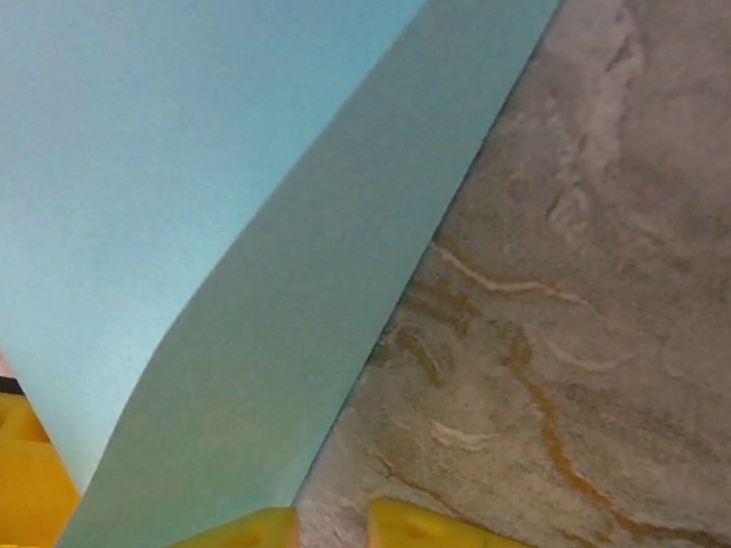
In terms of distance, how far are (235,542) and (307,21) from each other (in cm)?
6.5

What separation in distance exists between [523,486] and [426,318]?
23 mm

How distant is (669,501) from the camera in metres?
0.061

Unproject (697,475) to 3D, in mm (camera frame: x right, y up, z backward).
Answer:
(31, -19, -59)

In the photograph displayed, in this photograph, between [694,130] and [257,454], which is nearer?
[694,130]

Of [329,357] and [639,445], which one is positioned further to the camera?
[329,357]

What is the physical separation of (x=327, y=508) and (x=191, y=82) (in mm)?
71

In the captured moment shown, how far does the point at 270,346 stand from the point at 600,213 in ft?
0.141

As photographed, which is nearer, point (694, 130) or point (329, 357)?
point (694, 130)

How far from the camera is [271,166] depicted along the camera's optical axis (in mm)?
82

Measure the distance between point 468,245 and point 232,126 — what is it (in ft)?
0.127

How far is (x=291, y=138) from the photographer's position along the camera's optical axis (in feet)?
0.260

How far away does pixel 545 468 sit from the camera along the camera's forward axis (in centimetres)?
7.0

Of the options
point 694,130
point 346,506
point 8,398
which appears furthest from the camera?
point 8,398

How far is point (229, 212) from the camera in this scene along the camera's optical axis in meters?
0.088

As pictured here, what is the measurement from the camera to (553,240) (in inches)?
2.46

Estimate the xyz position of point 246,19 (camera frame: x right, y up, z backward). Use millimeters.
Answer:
(-16, 33, -80)

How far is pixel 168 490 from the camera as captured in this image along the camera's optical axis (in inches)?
2.91

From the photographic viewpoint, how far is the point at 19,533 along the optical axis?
119mm

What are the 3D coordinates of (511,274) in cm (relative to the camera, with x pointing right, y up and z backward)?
(1.5, 0.0, -6.7)

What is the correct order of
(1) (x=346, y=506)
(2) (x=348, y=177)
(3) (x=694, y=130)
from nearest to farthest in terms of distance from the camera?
(3) (x=694, y=130) < (2) (x=348, y=177) < (1) (x=346, y=506)

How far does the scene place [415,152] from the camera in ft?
0.226
